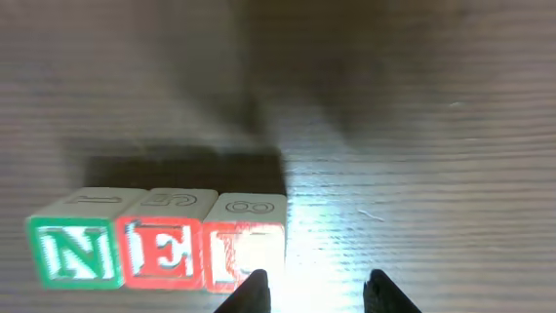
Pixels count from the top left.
Q1. What's the distance from the claw tips to the cube @ (70, 227)? Answer in mm.
A1. My estimate: 86 millimeters.

